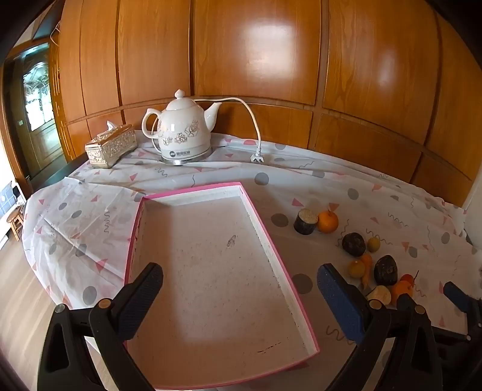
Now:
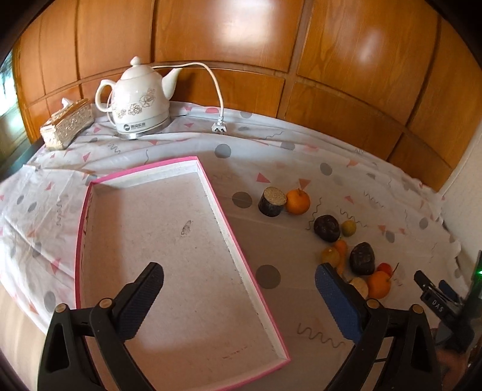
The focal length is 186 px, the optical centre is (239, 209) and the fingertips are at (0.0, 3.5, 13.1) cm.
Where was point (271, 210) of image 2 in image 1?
[305, 228]
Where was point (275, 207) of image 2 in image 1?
[308, 226]
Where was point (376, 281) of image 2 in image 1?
[399, 290]
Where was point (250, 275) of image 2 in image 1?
[288, 280]
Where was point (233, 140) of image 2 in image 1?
[270, 169]
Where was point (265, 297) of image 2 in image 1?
[299, 300]
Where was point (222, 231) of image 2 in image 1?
[263, 244]
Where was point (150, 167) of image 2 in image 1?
[197, 190]
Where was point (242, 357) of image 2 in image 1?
[275, 351]
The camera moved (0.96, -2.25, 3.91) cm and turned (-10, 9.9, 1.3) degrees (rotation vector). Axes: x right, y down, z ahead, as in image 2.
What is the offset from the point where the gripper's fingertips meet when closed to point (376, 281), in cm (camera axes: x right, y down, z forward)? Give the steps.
Same point in image 1: (399, 290)
Lens distortion: too large to triangulate
Estimated depth ≈ 18.5 cm
Right of the camera ≈ 18.5 cm
Down from the camera ≈ 9.8 cm
Offset = (right, down, depth) − fingertips = (18.5, 9.8, 18.5) − (0.0, 3.5, 13.1) = (18.5, 6.3, 5.4) cm
Between the fingers? no
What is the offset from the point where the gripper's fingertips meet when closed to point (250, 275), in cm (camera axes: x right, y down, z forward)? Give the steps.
Same point in image 1: (288, 280)
Lens distortion: small
Without the rotation = (288, 280) rotated by (10, -9.9, -1.3) degrees = (254, 243)
Disparity in y = 243 − 275 = -32 px
Pixels from centre = 243 − 209 = 34 px
Depth = (focal length × move down − pixels from centre × move ahead) / disparity = (186 × (-2.25) − 34 × 3.91) / (-32) = (-418.5 − 132.94) / (-32) = -551.44 / (-32) = 17.2 cm
Right of the camera ≈ 1.0 cm
Down from the camera ≈ 6.4 cm
Offset = (right, down, depth) − fingertips = (1.0, 6.4, 17.2) − (0.0, 3.5, 13.1) = (1.0, 2.9, 4.1) cm
Between the fingers? no
